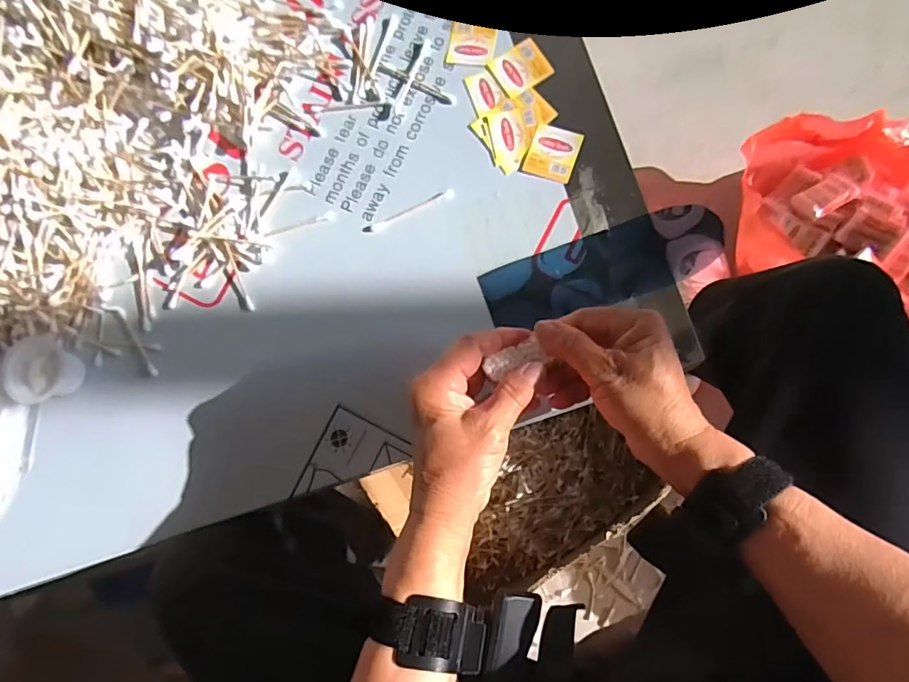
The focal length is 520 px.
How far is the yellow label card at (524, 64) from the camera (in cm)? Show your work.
Endpoints: (497, 83), (543, 54)
True size ~ 4.6 cm
Size in pixels = sqrt((543 - 497)**2 + (83 - 54)**2) = 54 px
Depth = focal length * true size / size in pixels = 520 * 4.6 / 54 = 44.3 cm
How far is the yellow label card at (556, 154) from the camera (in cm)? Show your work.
Endpoints: (561, 128), (544, 179)
True size ~ 4.4 cm
Size in pixels = sqrt((561 - 544)**2 + (179 - 128)**2) = 54 px
Depth = focal length * true size / size in pixels = 520 * 4.4 / 54 = 42.4 cm
